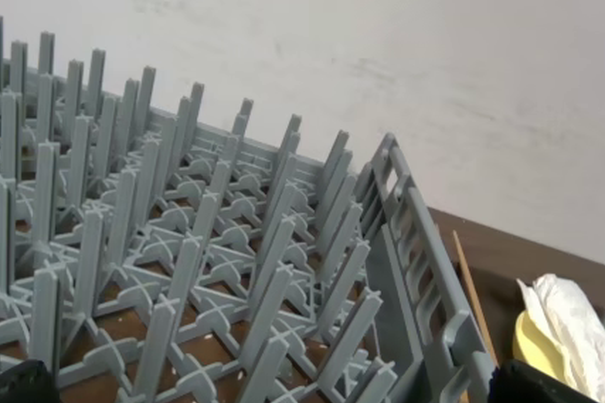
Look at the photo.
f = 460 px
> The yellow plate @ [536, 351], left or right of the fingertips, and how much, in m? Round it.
I'd say 0.24 m right.
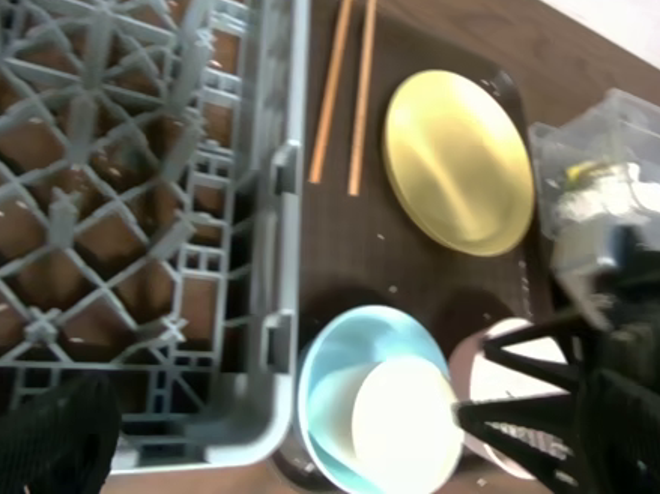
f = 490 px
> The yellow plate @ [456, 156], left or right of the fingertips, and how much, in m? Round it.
I'd say 0.11 m right.
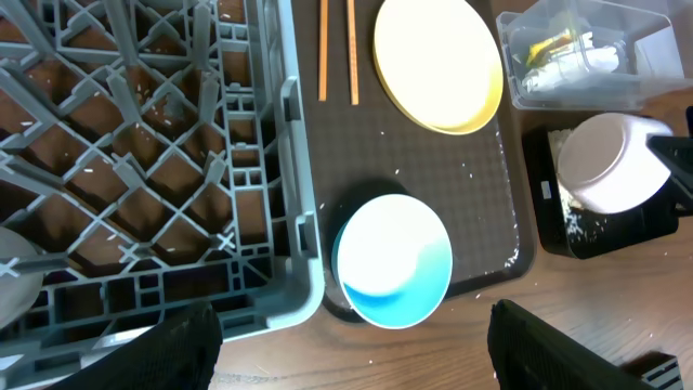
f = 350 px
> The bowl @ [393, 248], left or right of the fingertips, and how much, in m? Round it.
I'd say 0.05 m right.
